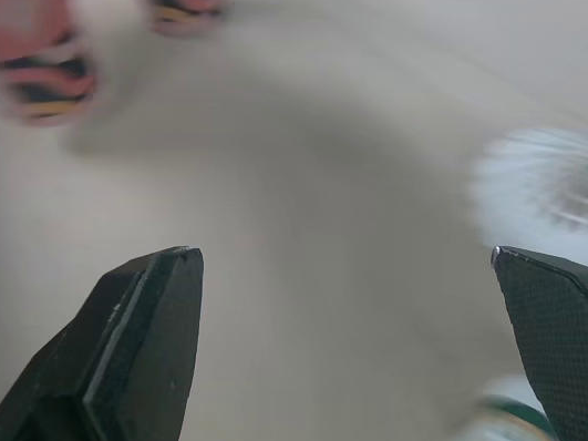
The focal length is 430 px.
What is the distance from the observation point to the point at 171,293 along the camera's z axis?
0.076m

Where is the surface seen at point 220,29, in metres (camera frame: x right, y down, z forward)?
(-0.053, -0.138, 0.312)

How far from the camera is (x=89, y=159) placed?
23.5cm

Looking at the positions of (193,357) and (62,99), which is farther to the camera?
(62,99)

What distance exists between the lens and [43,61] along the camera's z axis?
201 mm

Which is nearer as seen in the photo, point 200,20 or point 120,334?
point 120,334

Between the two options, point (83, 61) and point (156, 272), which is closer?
point (156, 272)

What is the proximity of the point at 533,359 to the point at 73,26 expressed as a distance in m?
0.228

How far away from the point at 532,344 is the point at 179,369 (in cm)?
6.9

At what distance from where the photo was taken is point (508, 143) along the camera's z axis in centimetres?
20.2

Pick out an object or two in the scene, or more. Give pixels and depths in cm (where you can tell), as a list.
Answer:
- blurred white feathered shuttlecock (559,190): 18.2 cm
- pink-and-black cardboard tube (30,51): 19.5 cm
- beige tabletop (317,173)

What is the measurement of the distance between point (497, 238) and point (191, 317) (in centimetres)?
13.3

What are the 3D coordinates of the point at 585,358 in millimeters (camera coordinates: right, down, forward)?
(47, 22, 68)

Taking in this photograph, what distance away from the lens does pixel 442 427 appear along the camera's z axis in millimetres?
126

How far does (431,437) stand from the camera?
12.5cm

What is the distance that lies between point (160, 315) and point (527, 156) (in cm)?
18.7

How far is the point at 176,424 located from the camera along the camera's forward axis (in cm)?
7.6

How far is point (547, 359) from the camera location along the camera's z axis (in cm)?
7.9
